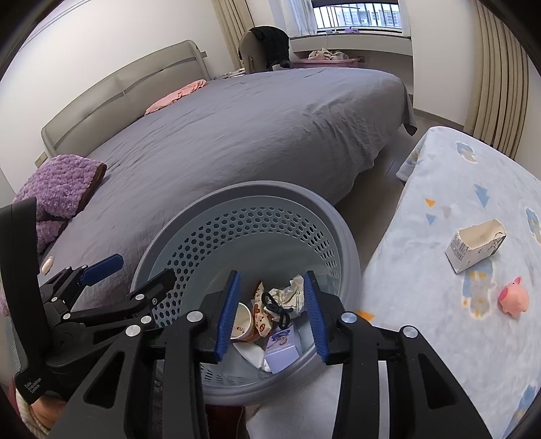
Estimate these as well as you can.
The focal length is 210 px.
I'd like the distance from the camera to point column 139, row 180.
Approximately 37.7 centimetres.

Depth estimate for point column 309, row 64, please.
Approximately 164.2 centimetres.

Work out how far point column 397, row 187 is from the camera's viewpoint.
Approximately 85.3 centimetres.

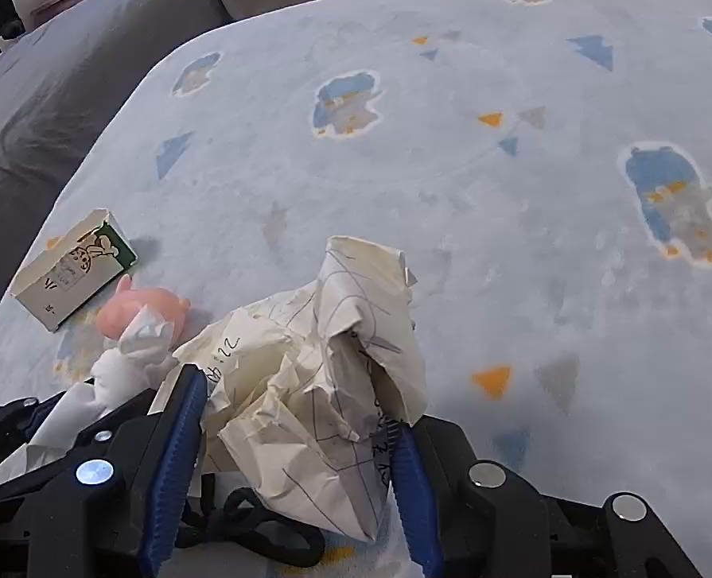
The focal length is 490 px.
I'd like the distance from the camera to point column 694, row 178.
Approximately 21.9 centimetres.

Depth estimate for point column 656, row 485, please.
Approximately 14.7 centimetres.

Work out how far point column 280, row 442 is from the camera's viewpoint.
Approximately 11.0 centimetres.

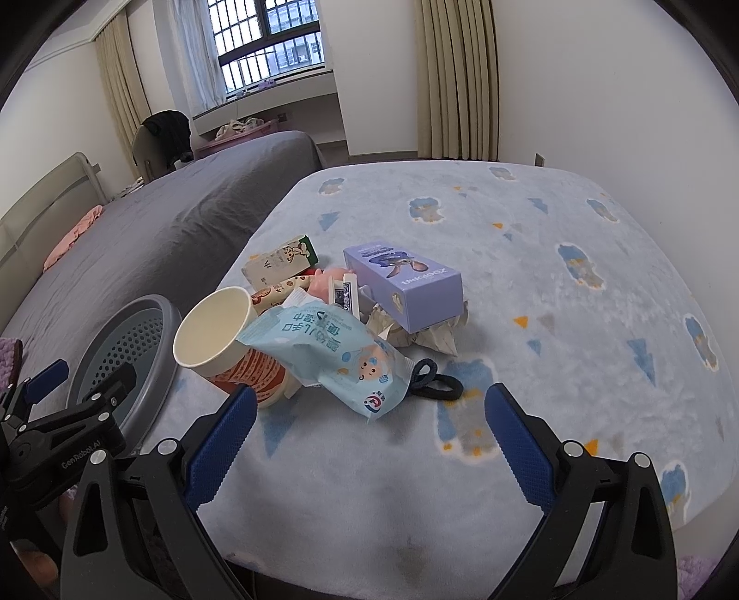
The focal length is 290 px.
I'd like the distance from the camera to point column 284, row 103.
Approximately 172.9 centimetres.

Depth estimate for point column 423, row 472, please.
Approximately 17.0 centimetres.

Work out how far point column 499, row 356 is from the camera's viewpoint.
Approximately 22.2 centimetres.

